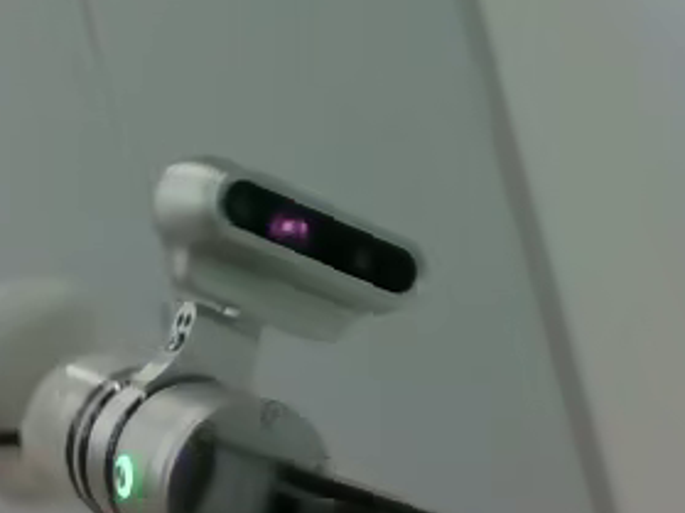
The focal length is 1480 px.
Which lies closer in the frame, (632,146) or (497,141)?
(632,146)

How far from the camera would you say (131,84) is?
4.381ft

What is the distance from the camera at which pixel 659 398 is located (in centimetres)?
109.7

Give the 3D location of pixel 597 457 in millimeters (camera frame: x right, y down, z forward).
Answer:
(218, 171, 1276)

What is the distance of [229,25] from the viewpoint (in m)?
1.34

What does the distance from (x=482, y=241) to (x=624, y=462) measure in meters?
0.24

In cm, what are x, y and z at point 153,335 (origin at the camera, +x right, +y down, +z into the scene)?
(-16.6, 6.9, 131.0)

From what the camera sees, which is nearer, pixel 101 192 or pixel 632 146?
pixel 632 146

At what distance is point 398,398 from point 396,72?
29.4 cm

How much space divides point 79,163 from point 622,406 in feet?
1.70

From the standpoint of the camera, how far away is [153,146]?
4.360 ft

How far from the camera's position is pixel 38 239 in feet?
4.32

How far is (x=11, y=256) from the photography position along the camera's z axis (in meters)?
1.31

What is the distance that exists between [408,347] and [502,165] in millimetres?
184

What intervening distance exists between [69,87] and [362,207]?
28.5 cm

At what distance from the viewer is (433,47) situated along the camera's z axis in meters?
1.34

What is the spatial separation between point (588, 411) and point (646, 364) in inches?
7.28

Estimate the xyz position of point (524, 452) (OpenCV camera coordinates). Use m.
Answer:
(0.158, 0.171, 1.301)

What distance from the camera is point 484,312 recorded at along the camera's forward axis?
1315 mm

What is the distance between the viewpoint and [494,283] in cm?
131.8
